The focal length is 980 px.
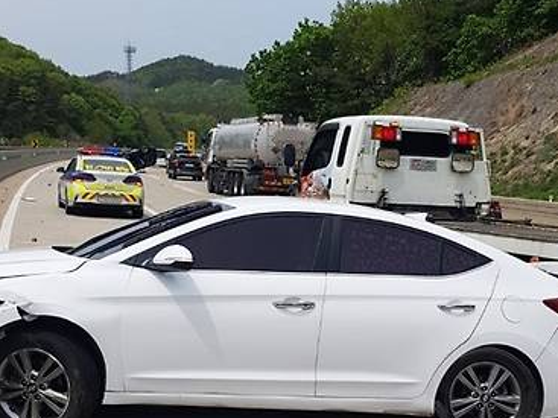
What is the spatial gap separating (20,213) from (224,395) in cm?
1840

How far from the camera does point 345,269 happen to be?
245 inches

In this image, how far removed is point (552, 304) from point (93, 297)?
2.94 meters

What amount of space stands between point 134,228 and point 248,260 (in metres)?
1.02

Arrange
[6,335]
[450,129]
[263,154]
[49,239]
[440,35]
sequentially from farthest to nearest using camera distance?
1. [440,35]
2. [263,154]
3. [49,239]
4. [450,129]
5. [6,335]

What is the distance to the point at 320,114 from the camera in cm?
7815

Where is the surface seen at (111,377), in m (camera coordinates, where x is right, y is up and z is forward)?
(-0.99, -1.01, 5.85)

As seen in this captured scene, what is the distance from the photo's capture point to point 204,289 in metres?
5.99

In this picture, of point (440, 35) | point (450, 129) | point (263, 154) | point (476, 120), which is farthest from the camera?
point (440, 35)

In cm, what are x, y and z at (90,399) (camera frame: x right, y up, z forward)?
(-111, -112, 579)

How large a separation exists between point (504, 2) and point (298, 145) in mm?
24761

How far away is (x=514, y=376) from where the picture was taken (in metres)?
6.26

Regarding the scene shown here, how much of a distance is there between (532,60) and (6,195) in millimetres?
24417

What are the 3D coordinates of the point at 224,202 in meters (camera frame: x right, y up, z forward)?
(-0.37, 0.04, 6.63)

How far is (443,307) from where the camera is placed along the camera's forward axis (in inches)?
244

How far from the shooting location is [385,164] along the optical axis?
13.7 m

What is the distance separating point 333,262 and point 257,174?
85.1 feet

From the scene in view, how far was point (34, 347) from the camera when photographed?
5.78 meters

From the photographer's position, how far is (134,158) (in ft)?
196

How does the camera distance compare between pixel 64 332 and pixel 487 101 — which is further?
pixel 487 101

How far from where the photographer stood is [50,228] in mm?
19364

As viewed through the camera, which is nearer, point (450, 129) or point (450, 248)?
point (450, 248)

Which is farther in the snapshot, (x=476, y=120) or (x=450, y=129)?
(x=476, y=120)
